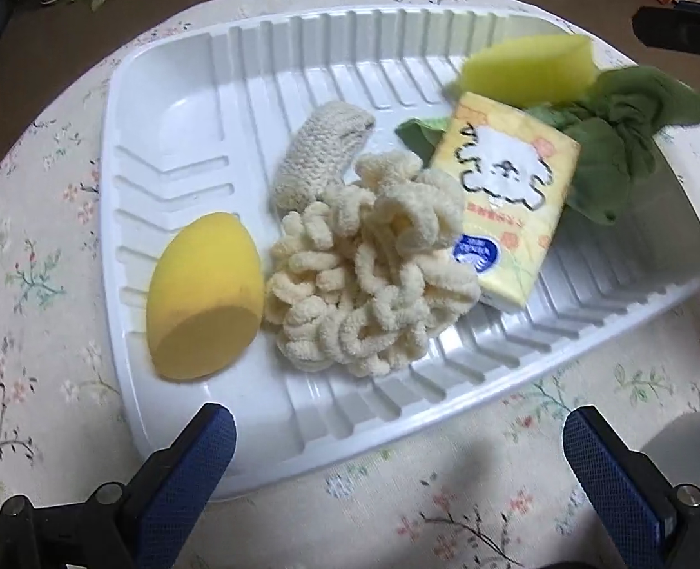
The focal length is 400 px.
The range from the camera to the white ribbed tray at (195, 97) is 0.175 meters.
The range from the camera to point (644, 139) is 0.142 meters.
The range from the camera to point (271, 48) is 0.175 meters.
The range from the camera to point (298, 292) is 0.127 meters.
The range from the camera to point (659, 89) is 0.134 meters.
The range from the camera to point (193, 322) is 0.111 meters.
